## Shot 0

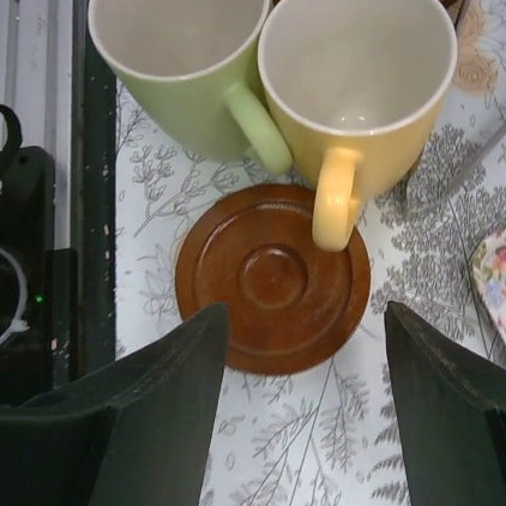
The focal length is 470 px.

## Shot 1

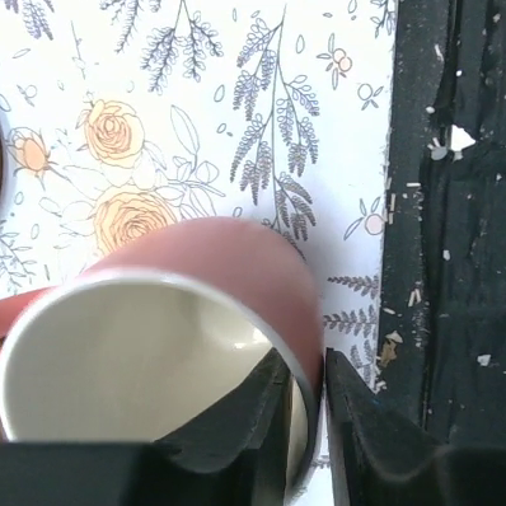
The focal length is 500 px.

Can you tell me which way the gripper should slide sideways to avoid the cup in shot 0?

left

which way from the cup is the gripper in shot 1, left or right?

right

